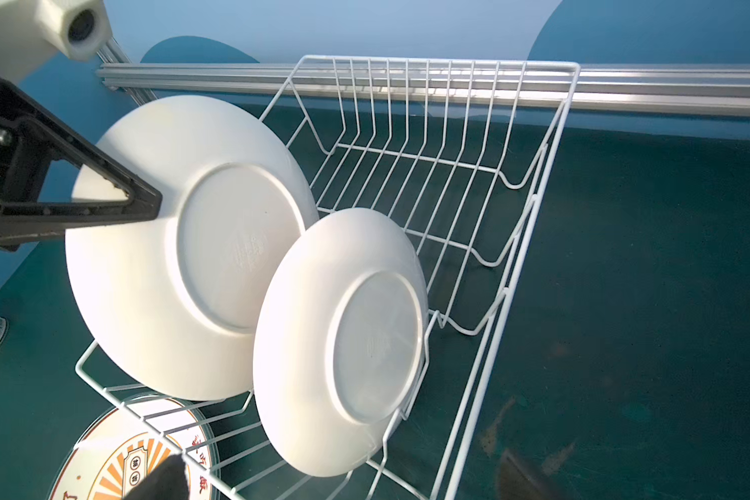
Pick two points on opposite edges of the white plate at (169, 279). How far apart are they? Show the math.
Real size ≈ 18.1 cm
Opposite edges: (130, 375), (236, 107)
Apparent size = sqrt((236 - 130)^2 + (375 - 107)^2) = 288 px
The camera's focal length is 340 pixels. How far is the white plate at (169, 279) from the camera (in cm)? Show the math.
Distance from the camera = focal length * real size / apparent size = 340 * 18.1 / 288 = 21.4 cm
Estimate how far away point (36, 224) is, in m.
0.157
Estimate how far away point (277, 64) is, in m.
0.535
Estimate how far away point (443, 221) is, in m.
0.412
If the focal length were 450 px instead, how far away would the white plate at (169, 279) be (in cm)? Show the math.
Distance from the camera = focal length * real size / apparent size = 450 * 18.1 / 288 = 28.3 cm
